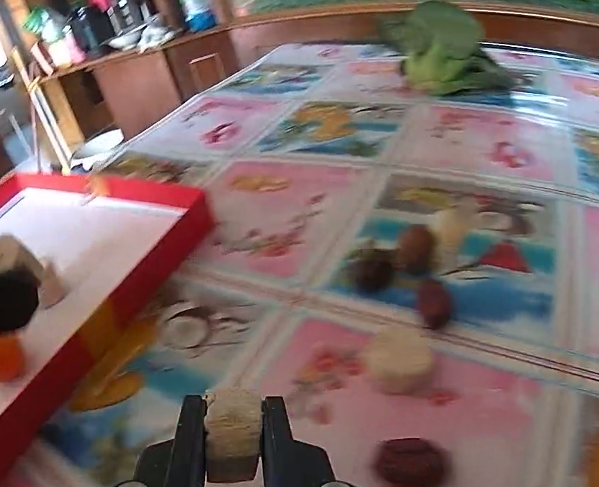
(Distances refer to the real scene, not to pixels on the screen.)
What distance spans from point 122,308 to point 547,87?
1.607 ft

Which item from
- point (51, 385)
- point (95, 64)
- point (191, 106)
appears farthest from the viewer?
point (95, 64)

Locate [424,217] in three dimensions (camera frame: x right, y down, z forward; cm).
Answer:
(8.1, -1.8, 27.4)

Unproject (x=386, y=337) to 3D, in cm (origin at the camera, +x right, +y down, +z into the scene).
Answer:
(3.8, 4.0, 18.5)

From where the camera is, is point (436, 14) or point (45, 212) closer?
point (45, 212)

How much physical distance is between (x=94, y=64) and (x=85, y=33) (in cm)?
14.2

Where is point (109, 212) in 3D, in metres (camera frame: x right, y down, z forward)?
(-0.156, -0.028, 0.340)

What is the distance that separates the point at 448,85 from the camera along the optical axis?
42.8 centimetres

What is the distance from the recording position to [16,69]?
1.761 metres

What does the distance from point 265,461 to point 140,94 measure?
1702 millimetres

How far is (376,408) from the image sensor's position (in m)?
0.174

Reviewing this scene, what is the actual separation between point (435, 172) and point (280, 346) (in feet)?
0.606

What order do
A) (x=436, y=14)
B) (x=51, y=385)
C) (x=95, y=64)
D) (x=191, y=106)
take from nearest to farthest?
(x=51, y=385)
(x=436, y=14)
(x=191, y=106)
(x=95, y=64)

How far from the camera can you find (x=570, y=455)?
0.137m

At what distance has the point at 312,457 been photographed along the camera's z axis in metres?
0.085

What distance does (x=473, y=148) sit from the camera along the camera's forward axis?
337 mm

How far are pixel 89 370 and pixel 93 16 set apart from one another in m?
1.729

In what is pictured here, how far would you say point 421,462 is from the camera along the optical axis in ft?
0.453

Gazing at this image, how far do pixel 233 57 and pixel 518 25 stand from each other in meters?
0.969

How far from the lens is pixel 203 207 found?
0.957 feet

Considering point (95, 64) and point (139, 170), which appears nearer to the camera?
point (139, 170)

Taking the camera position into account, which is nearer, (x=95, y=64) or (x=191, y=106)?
(x=191, y=106)

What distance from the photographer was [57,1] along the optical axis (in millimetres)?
1668
